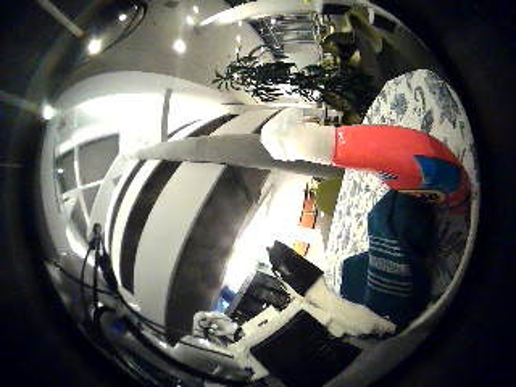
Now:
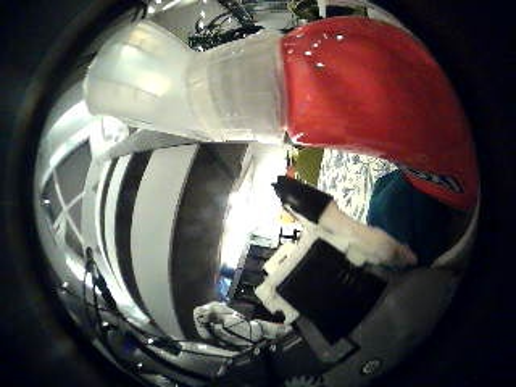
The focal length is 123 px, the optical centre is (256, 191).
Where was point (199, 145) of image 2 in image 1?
[226, 166]
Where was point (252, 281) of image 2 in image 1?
[250, 308]
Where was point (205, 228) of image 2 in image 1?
[216, 244]
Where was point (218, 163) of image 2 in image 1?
[240, 186]
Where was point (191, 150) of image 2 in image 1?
[217, 169]
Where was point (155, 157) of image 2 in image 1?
[182, 168]
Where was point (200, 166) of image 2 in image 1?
[224, 185]
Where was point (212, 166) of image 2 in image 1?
[234, 187]
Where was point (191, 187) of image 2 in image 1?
[211, 203]
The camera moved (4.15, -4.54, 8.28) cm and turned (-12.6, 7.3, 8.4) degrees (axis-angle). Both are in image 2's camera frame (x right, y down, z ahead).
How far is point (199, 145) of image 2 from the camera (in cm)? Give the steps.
Same point in image 1: (226, 166)
Lens distortion: too large to triangulate
Depth by eye ~ 190.3 cm
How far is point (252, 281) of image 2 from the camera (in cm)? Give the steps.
Same point in image 1: (250, 308)
Lens distortion: too large to triangulate
Depth by eye ~ 341.4 cm
